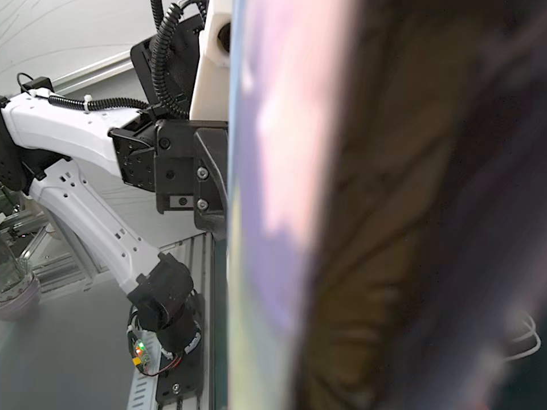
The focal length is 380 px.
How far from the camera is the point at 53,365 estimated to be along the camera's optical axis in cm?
64.9

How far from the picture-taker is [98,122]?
0.396 m

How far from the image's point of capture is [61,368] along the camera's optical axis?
64.2cm

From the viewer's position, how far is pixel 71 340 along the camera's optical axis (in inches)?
27.44

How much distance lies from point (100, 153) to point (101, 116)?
3.8 centimetres

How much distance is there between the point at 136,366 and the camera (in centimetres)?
57.9

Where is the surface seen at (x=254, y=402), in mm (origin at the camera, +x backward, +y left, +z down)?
(-107, 6, 52)

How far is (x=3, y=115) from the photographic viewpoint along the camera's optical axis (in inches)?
16.60

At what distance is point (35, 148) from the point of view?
0.455 m

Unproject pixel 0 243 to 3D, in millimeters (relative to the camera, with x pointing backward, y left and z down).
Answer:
(-786, 603, 78)

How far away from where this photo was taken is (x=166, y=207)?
28.6cm

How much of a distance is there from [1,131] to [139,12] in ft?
1.169

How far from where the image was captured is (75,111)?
16.19 inches

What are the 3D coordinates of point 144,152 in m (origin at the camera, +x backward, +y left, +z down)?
(-0.367, 0.127, -0.048)

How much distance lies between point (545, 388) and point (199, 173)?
0.439 meters

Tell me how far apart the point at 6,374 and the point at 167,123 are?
671mm
